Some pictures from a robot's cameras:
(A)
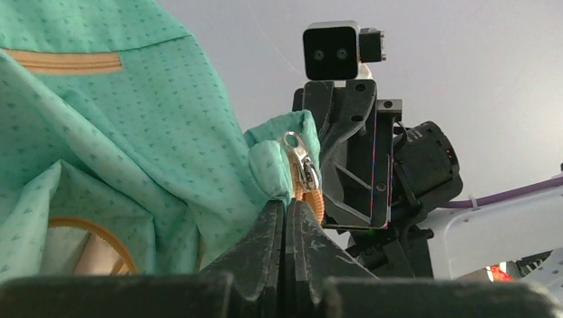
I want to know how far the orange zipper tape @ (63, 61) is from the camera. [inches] 7.3 inches
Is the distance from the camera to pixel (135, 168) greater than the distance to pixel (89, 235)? no
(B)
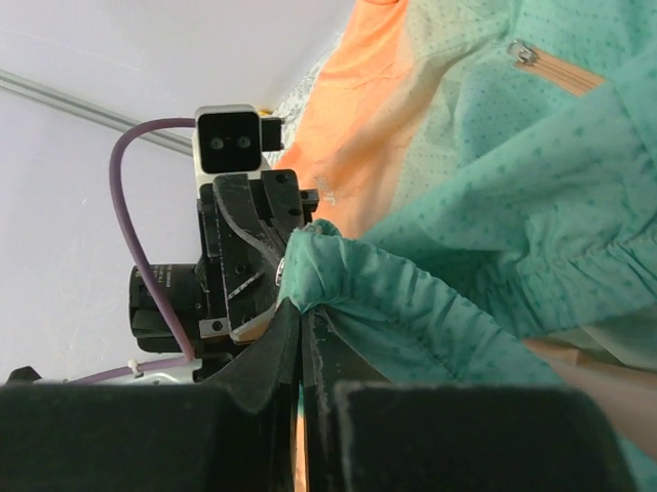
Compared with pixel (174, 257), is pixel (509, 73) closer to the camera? yes
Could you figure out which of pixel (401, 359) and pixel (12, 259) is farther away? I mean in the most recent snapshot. pixel (12, 259)
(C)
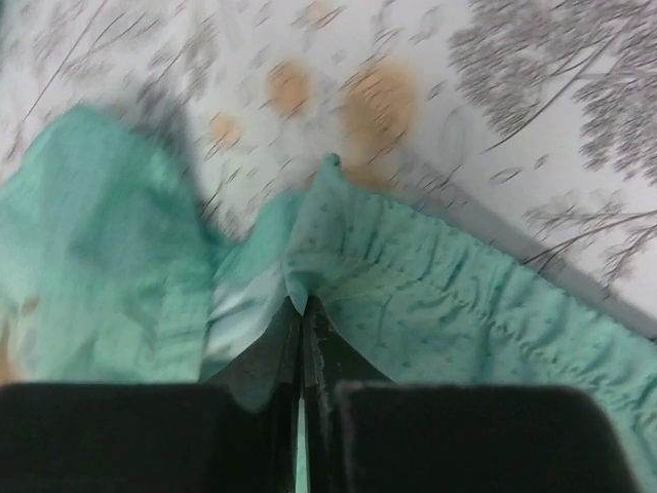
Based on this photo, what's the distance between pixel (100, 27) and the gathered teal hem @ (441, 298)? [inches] 8.2 inches
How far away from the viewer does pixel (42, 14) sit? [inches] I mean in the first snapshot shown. 7.4 inches
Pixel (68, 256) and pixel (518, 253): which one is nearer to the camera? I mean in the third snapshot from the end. pixel (68, 256)
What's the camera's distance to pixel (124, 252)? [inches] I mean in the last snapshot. 7.2 inches
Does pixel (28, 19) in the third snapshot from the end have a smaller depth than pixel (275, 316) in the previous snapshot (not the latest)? no
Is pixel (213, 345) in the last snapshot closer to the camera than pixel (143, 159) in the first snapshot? no
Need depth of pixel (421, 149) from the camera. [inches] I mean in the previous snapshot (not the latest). 11.4 inches
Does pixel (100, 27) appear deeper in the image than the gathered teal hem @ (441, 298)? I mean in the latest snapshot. yes
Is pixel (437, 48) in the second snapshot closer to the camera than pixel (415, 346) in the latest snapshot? no
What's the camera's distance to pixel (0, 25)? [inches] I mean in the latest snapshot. 9.8 inches
